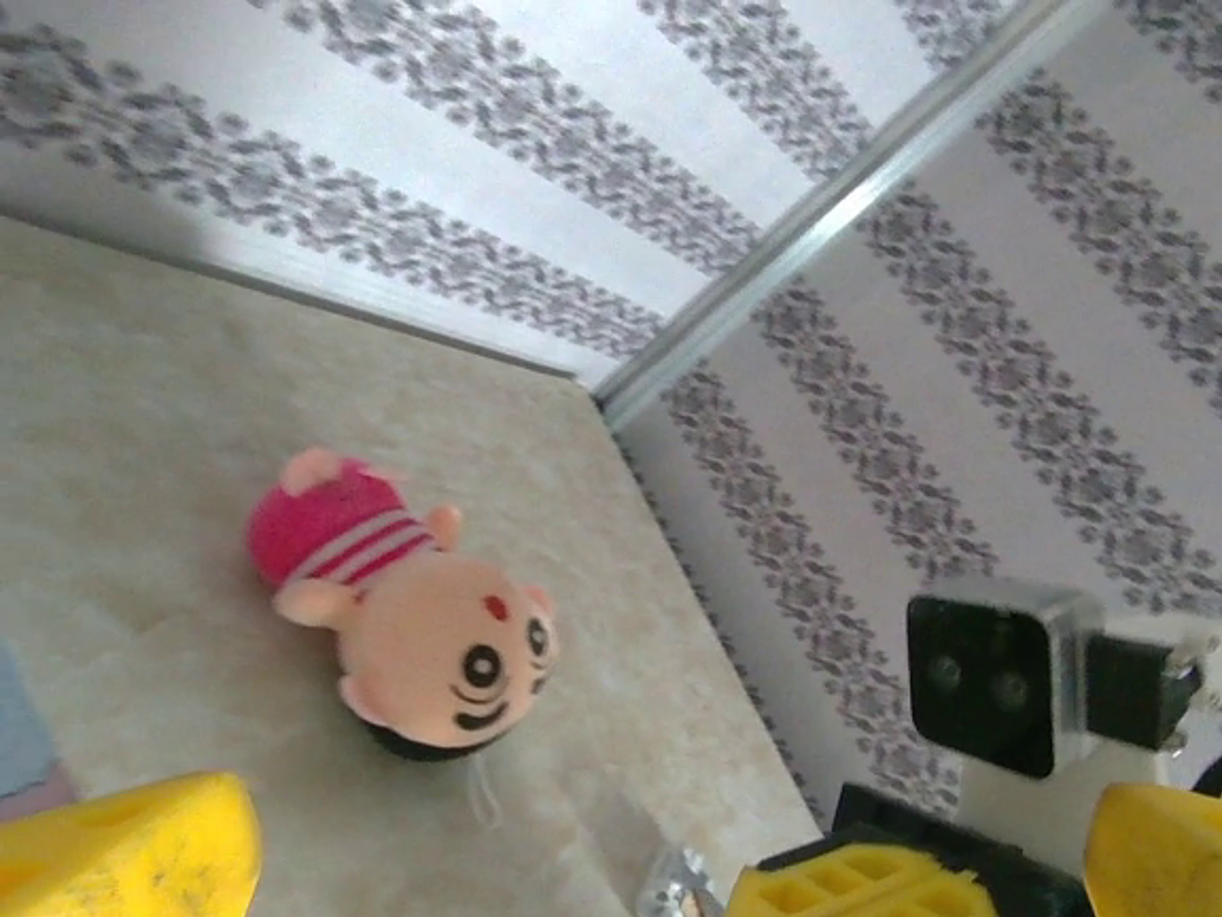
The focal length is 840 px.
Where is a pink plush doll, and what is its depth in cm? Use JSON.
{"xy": [446, 642], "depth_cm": 40.2}
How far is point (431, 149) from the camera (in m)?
0.570
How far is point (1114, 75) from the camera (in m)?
0.687
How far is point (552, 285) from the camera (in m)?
0.748
